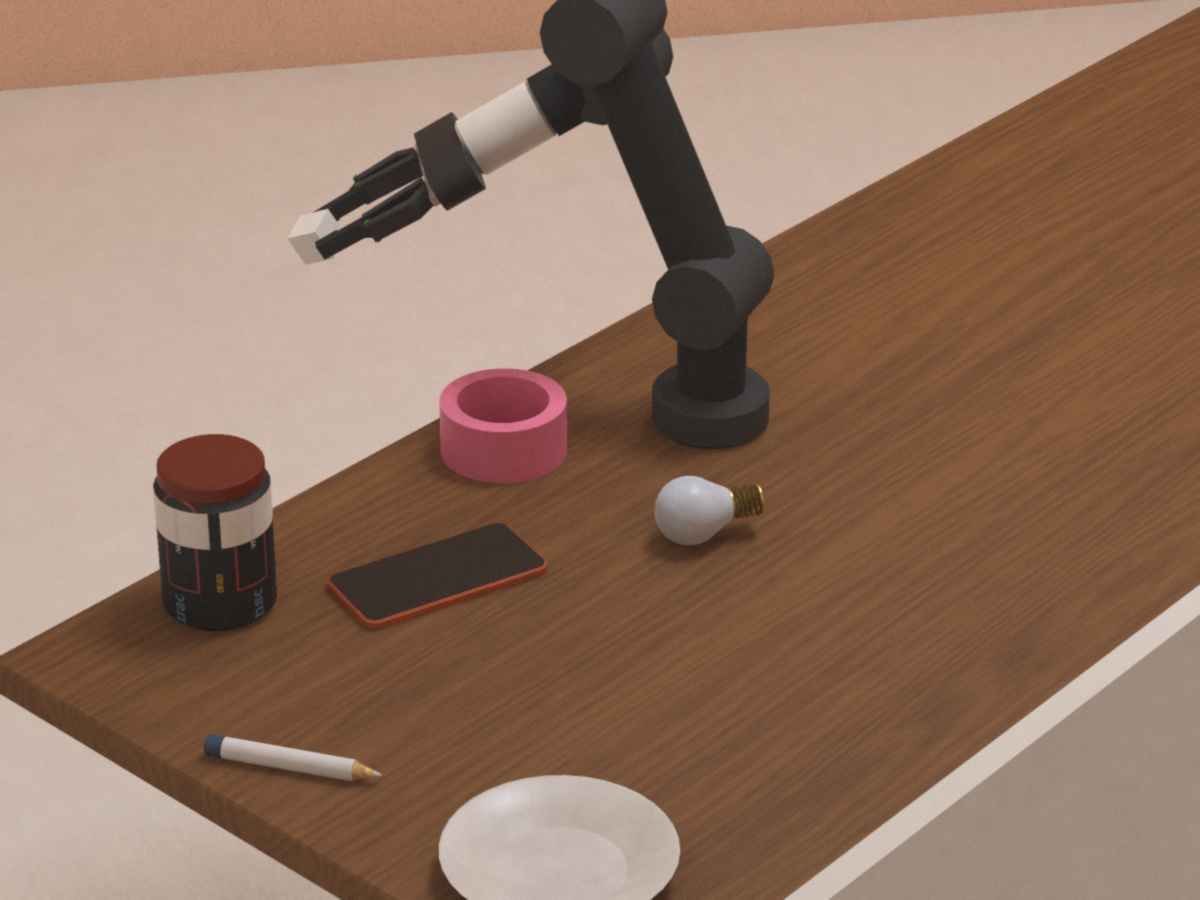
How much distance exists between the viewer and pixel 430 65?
484.6 cm

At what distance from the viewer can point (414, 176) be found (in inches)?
108.18

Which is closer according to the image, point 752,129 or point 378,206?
point 378,206

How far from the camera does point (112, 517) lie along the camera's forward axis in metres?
3.73

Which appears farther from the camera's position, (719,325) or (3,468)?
(3,468)

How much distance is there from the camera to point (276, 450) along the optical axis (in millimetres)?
3866

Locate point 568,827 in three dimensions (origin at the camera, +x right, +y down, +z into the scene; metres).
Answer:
(-0.022, 0.259, 2.176)

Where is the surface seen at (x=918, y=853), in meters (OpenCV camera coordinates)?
(0.200, 0.253, 1.990)

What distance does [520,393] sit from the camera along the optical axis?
2.63 meters

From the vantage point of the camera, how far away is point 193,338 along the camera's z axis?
13.472 feet

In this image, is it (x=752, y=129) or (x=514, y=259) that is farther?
(x=752, y=129)

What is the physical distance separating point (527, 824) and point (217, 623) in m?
0.34

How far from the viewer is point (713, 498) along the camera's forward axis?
2467 mm

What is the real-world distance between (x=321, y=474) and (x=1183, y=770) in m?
1.74

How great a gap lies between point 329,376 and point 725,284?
1.55 meters

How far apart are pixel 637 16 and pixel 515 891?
2.422 feet

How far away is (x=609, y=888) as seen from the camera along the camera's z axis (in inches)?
83.45
